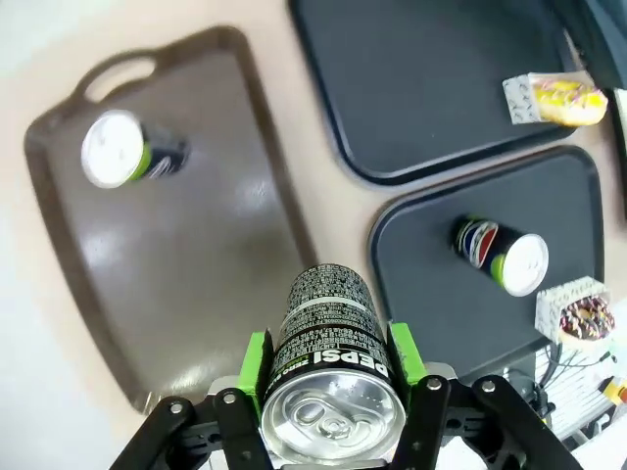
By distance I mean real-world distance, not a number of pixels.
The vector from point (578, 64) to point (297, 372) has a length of 504 millimeters.
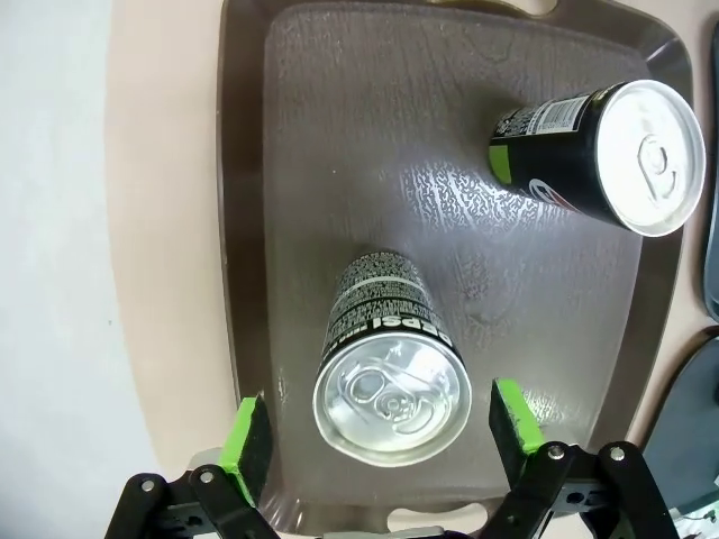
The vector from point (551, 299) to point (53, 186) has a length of 345 millimeters.
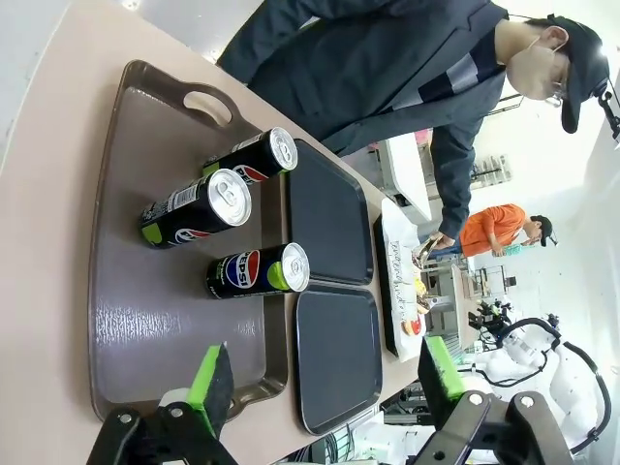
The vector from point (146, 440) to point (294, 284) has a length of 272 millimeters.
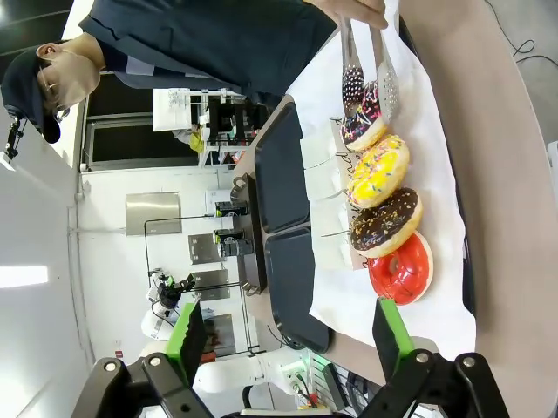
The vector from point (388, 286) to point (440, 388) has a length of 276 millimeters.
